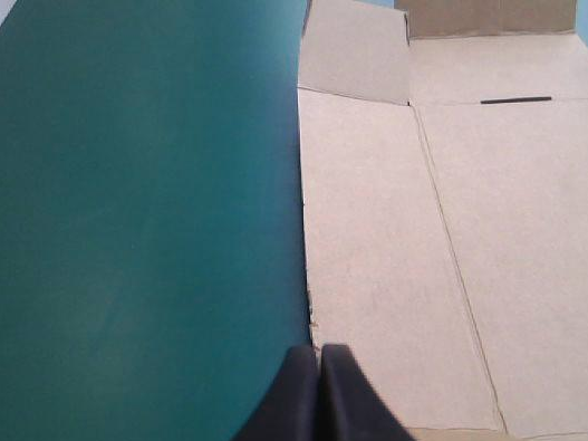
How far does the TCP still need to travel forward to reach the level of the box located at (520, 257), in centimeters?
About 23.6 cm, forward only.
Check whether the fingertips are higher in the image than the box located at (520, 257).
No.
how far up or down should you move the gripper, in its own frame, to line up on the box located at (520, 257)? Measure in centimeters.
Shift 6.8 cm down.
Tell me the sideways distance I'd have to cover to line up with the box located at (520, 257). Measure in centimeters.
That's 13.6 cm to the right.
